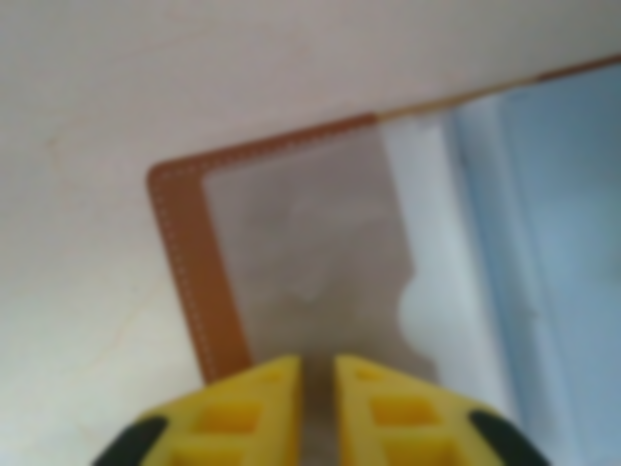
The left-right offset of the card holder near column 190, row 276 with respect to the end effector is 0.03 m to the left.
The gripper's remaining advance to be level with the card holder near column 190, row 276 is 0.02 m.
